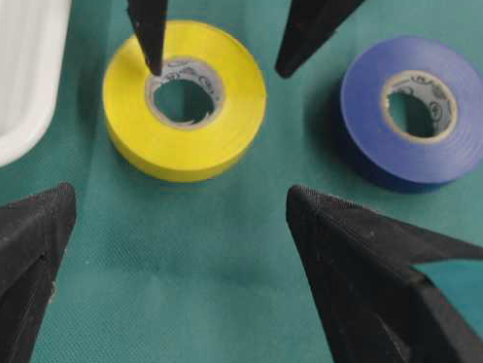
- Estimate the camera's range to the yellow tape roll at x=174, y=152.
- 26.7 cm.
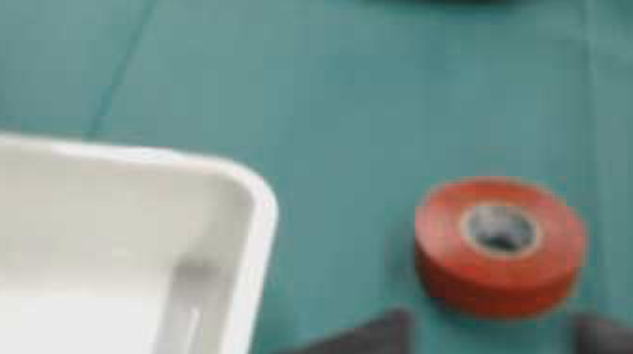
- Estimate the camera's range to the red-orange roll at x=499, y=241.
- 51.9 cm.
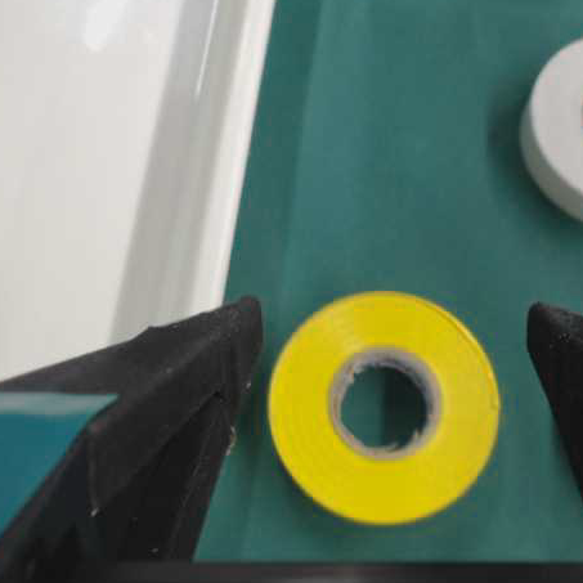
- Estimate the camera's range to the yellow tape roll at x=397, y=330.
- 26.8 cm.
